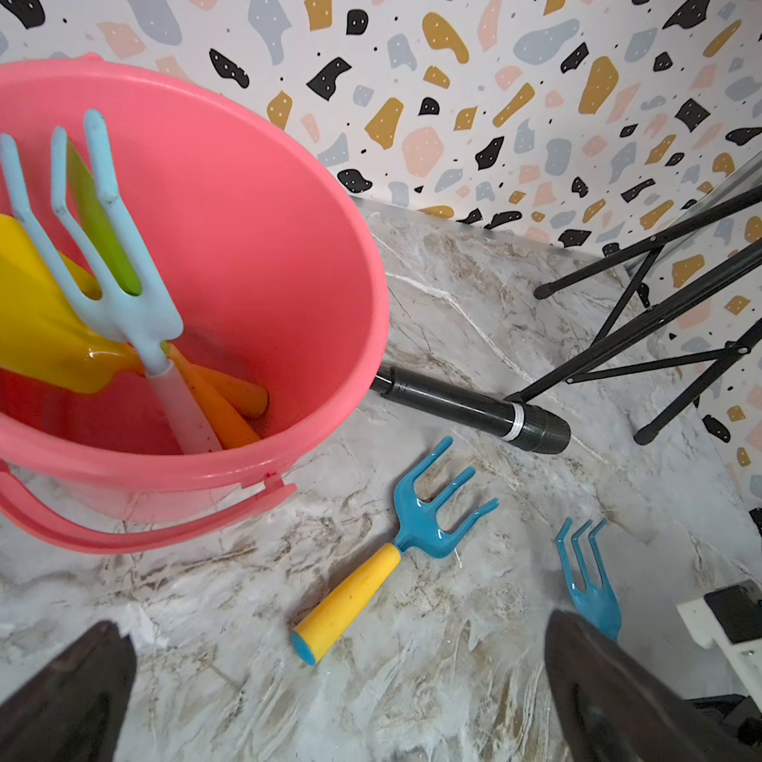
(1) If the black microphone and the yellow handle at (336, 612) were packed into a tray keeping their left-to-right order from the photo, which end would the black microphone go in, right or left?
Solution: right
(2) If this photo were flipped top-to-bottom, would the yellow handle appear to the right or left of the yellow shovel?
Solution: right
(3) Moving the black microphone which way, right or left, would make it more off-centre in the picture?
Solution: right
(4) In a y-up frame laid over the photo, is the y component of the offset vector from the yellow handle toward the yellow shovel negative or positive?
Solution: positive
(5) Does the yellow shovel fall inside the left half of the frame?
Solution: yes
